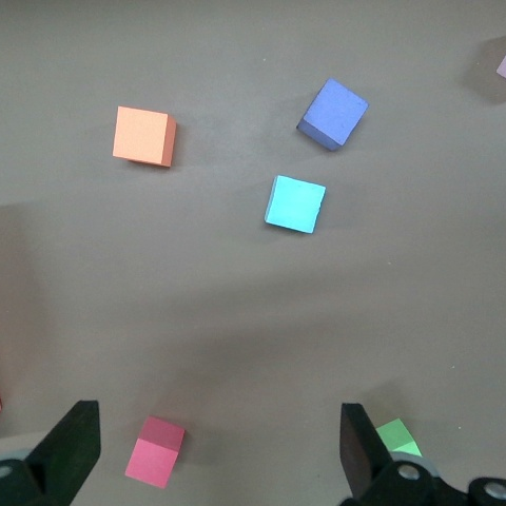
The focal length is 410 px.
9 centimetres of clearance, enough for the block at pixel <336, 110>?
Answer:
Yes.
